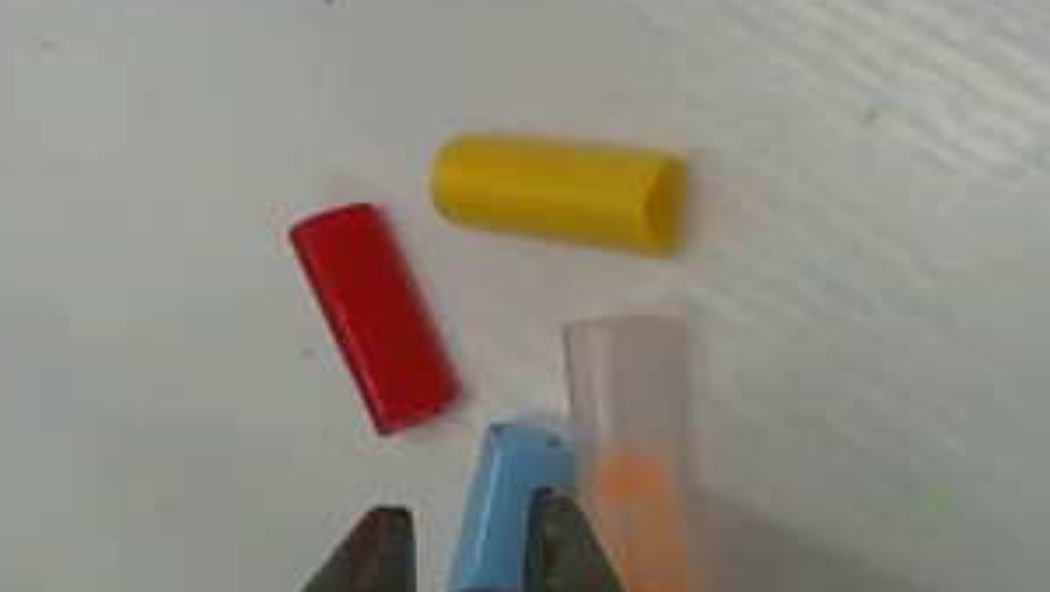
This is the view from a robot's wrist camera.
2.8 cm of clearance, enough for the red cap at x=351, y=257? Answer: Yes.
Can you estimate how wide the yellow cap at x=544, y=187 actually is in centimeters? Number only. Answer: 1.2
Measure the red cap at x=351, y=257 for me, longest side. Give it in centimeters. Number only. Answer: 3.1
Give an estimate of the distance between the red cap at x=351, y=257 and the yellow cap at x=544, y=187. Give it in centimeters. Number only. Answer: 3.1
